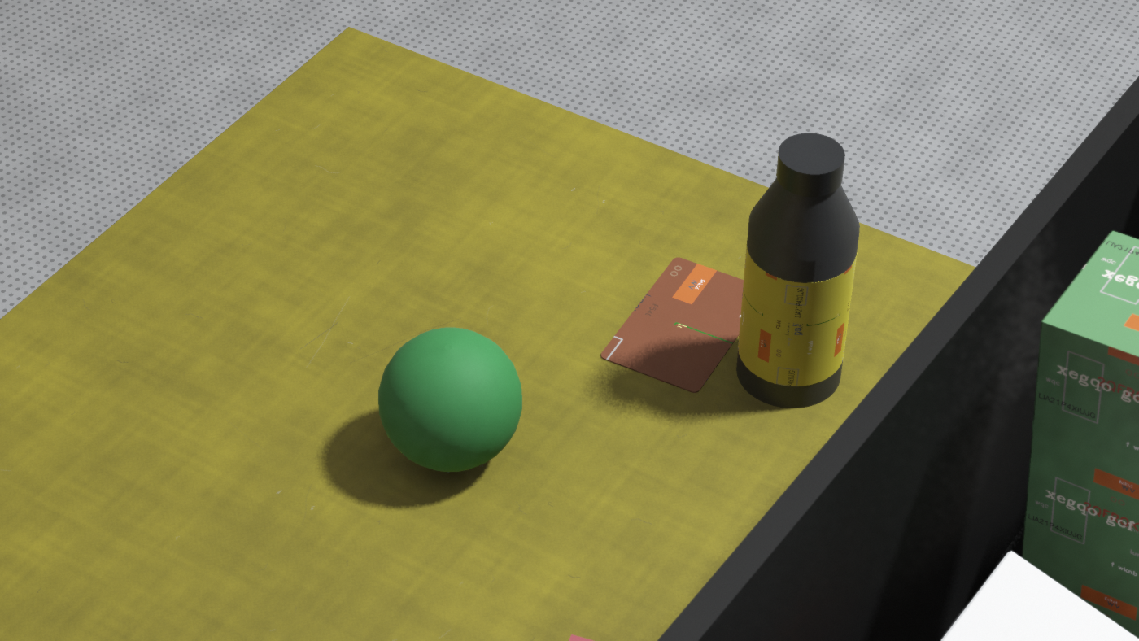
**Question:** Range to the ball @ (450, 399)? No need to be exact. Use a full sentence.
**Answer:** In this image, the depth of the ball @ (450, 399) is roughly 100 cm.

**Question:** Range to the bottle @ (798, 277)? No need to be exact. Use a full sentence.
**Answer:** In this image, the depth of the bottle @ (798, 277) is roughly 102 cm.

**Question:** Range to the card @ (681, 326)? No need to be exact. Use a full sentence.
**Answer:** In this image, the depth of the card @ (681, 326) is roughly 112 cm.

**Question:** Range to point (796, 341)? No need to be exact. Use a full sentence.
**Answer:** In this image, the depth of point (796, 341) is roughly 105 cm.

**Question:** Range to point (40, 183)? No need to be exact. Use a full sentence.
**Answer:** In this image, the depth of point (40, 183) is roughly 243 cm.

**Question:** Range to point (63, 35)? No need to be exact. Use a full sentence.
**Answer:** In this image, the depth of point (63, 35) is roughly 264 cm.

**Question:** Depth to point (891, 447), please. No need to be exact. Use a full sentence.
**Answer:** Along the camera's viewing axis, point (891, 447) is 78 cm out.

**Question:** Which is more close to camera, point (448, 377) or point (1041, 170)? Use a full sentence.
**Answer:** In this photo, of point (448, 377) and point (1041, 170), the one closer to the camera is point (448, 377).

